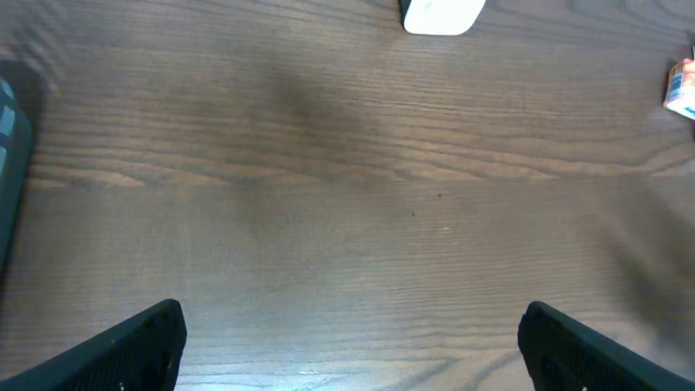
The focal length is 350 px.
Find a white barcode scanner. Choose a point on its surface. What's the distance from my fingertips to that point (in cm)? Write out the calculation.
Where the fingertips would meet: at (347, 320), depth ≈ 9.5 cm
White barcode scanner: at (420, 23), depth ≈ 41.2 cm
Ahead = object depth − fingertip depth = 41.2 − 9.5 = 31.7 cm
Right of the fingertips ≈ 8.3 cm
Down from the fingertips ≈ -23.6 cm
Distance = √(ahead² + right² + down²) = √(31.7² + 8.3² + (-23.6)²) = 40.4 cm
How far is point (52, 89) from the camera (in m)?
0.32
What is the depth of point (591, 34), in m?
0.49
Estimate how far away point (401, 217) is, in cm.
36.5
